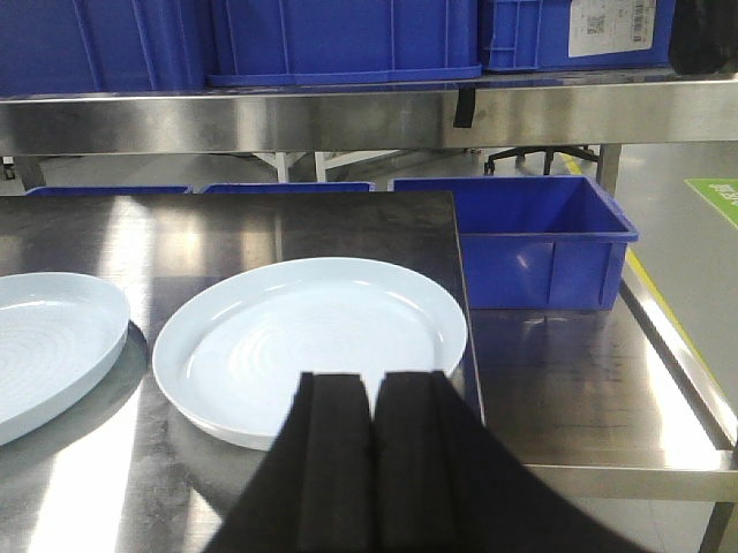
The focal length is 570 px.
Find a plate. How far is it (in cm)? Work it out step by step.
Pixel: (234, 350)
Opposite edges: (168, 396), (439, 285)
Apparent size = sqrt((439 - 168)**2 + (396 - 285)**2) = 293 px
True size ~ 18.1 cm
Depth = focal length * true size / apparent size = 570 * 18.1 / 293 = 35.2 cm
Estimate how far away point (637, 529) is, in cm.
112.0
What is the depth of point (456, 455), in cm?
8.7
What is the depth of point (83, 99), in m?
0.61
